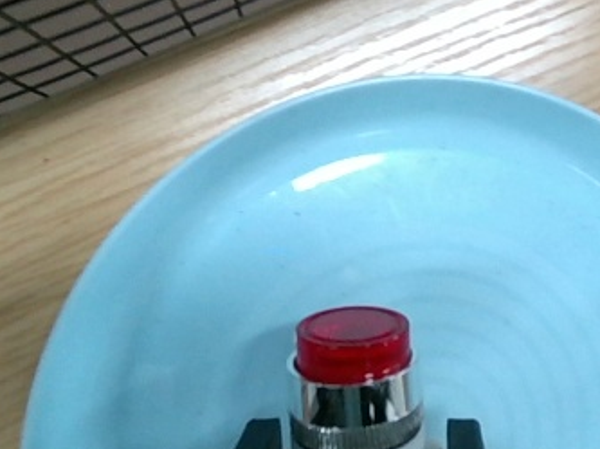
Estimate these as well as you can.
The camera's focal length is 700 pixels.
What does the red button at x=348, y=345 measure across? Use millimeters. 22 millimeters
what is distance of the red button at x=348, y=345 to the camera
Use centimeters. 13.3 centimeters
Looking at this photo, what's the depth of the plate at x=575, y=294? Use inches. 7.0 inches
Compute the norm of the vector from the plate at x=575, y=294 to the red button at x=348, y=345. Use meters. 0.070 meters
